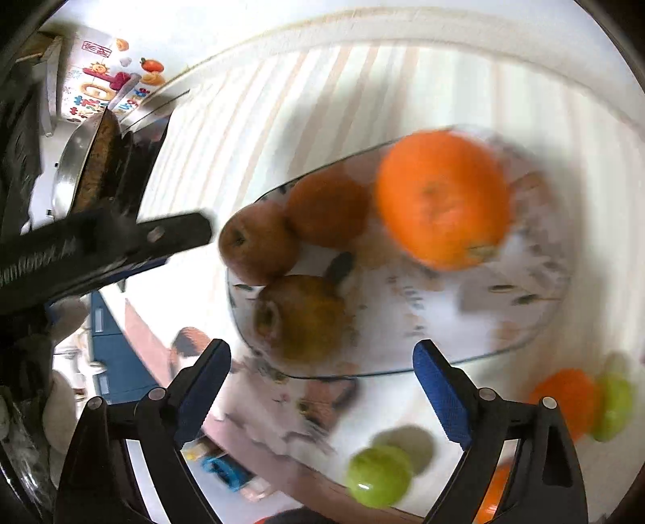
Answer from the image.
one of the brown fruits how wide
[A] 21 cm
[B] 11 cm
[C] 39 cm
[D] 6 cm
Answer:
D
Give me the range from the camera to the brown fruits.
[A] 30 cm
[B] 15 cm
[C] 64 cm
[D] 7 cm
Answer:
B
